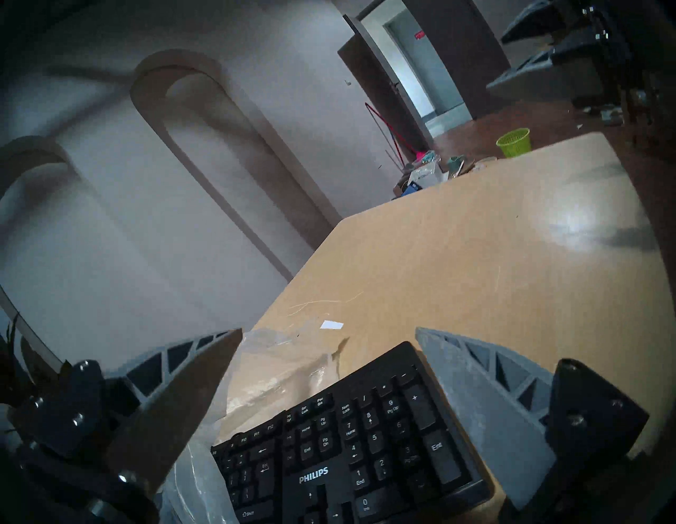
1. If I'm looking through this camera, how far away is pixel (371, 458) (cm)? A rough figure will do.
17cm
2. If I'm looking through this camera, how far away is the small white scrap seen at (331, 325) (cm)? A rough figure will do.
36cm
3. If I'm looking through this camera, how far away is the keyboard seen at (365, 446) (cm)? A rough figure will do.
17cm
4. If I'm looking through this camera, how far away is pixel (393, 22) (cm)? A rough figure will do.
443cm
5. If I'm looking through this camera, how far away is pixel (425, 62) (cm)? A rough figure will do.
472cm
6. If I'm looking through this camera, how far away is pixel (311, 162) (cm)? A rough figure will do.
215cm
